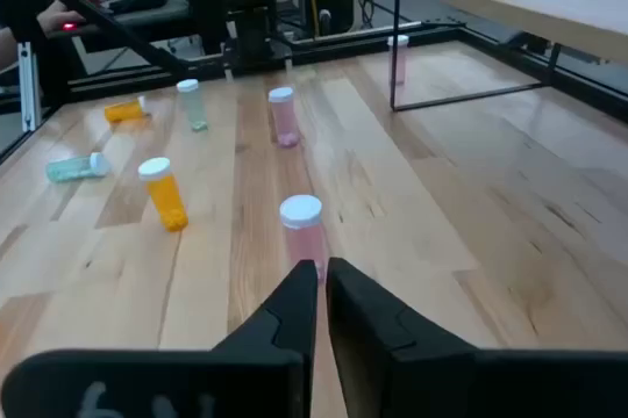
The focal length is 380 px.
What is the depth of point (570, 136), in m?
0.370
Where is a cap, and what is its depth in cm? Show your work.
Location: (156, 167)
Endpoints: (138, 171), (169, 167)
Size in pixels = √((169 − 138)² + (171 − 167)²) = 31 px
Physical size ≈ 2.5 cm
Depth = focal length × physical size ÷ size in pixels = 380 × 2.5 ÷ 31 = 30.6 cm
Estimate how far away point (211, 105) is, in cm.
57.5
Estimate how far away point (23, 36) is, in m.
0.600
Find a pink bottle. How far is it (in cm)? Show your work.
Location: (300, 209)
Endpoints: (287, 241), (323, 237)
Size in pixels = √((323 − 287)² + (241 − 237)²) = 36 px
Physical size ≈ 2.3 cm
Depth = focal length × physical size ÷ size in pixels = 380 × 2.3 ÷ 36 = 24.3 cm
